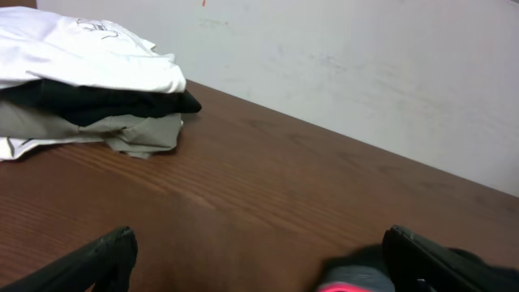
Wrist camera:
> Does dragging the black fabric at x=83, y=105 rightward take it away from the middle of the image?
no
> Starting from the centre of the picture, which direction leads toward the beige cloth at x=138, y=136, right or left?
left
